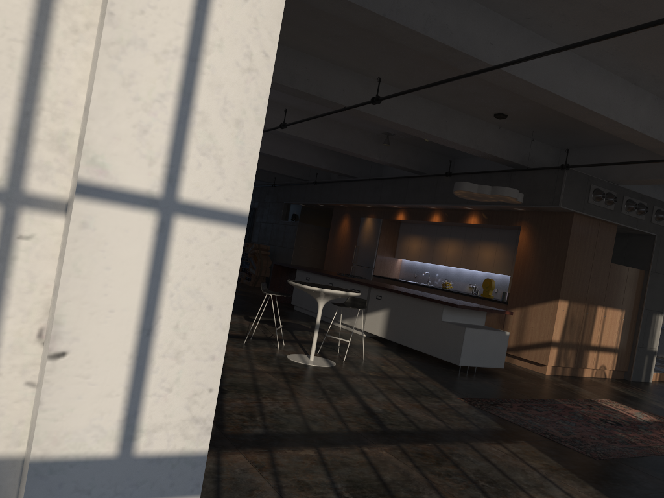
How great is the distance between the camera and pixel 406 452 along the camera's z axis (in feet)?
14.0

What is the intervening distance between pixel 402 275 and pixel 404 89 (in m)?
6.56

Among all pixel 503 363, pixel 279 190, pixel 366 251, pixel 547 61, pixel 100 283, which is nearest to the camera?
pixel 100 283

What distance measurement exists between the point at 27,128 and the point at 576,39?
5852 millimetres

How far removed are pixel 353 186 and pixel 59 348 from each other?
13465 mm

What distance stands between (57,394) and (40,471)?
0.17 metres

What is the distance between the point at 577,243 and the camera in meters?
9.52

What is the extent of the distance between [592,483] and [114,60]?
4344mm

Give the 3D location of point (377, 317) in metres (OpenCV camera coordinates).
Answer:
(0.36, 0.98, 10.03)

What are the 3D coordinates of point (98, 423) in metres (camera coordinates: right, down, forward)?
(-0.60, 0.38, 1.34)

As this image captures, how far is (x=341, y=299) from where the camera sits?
11136 millimetres

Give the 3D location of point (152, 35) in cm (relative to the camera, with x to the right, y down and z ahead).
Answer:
(-47, -52, 132)

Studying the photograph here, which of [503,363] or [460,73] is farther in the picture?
[503,363]

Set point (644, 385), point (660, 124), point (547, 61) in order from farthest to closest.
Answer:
point (644, 385) > point (660, 124) > point (547, 61)

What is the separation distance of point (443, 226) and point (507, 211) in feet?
8.14

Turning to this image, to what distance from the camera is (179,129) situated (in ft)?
4.49

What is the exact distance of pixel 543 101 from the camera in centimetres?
649

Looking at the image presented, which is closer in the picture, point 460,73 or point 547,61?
point 547,61

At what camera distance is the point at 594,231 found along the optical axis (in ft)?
31.9

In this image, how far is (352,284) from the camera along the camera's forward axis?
10.9m

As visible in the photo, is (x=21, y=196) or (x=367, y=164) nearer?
(x=21, y=196)

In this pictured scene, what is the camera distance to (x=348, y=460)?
3.89 meters

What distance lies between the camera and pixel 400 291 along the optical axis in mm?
9374
